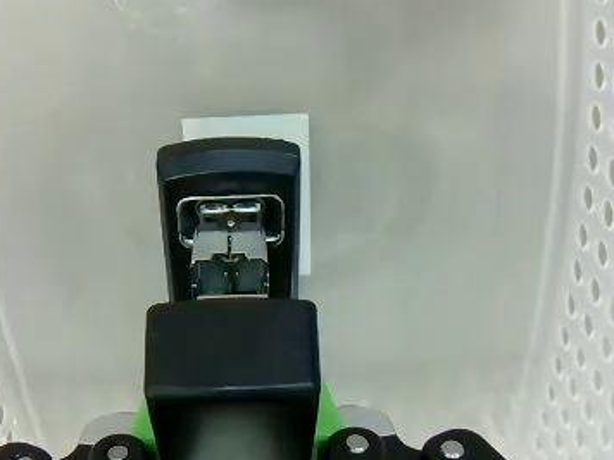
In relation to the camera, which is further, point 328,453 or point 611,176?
point 611,176

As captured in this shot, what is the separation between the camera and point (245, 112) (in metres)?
0.17

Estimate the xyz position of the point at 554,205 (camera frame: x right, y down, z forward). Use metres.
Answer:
(0.076, -0.007, 0.182)

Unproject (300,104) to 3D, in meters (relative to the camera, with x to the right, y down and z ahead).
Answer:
(-0.001, -0.034, 0.170)

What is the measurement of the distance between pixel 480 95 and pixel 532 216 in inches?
1.65

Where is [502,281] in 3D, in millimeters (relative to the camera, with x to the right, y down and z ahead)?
(63, 17, 195)

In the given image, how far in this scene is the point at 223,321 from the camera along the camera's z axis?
9.6 cm

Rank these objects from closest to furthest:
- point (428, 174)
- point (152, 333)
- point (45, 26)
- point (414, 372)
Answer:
point (152, 333), point (45, 26), point (428, 174), point (414, 372)

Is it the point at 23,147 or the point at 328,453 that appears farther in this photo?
the point at 23,147

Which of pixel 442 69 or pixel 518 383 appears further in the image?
pixel 518 383

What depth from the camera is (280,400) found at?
0.301 feet

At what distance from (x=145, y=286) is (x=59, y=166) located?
0.05m

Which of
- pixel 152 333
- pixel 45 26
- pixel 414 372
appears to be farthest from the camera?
pixel 414 372

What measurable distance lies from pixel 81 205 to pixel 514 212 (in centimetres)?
13.1

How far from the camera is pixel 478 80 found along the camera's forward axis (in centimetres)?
16.8

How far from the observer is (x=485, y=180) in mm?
180

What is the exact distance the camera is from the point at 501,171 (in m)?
0.18

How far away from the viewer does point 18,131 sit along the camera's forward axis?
16.8 cm

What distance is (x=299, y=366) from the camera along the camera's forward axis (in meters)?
0.09

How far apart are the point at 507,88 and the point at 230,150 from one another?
0.285ft

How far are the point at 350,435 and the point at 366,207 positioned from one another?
0.09 metres

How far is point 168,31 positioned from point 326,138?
0.05 meters

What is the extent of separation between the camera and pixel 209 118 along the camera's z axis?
0.558 ft
